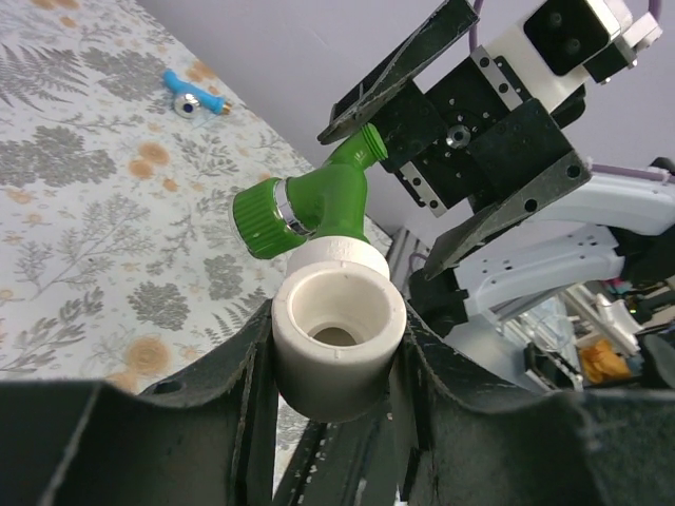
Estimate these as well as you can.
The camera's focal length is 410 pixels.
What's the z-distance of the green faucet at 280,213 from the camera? ~19.4 centimetres.
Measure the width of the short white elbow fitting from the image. ~3.3 centimetres.
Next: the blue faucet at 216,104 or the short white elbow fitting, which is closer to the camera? The short white elbow fitting.
